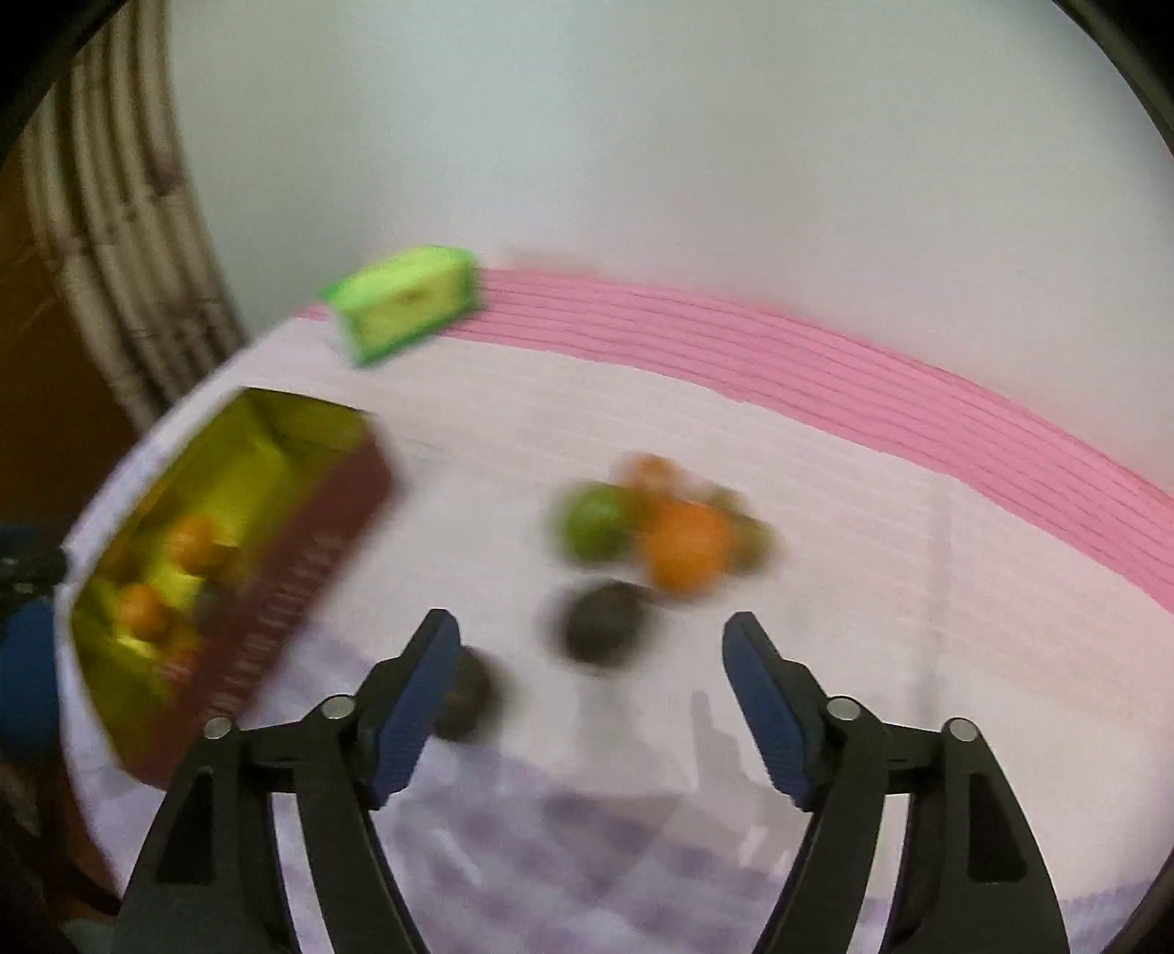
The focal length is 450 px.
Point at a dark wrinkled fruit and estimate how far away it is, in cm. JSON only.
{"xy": [605, 621], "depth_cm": 15.8}
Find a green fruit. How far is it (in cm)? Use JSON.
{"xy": [596, 514], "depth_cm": 18.6}
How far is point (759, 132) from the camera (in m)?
0.25
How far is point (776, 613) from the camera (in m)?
0.18
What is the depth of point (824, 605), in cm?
18.0
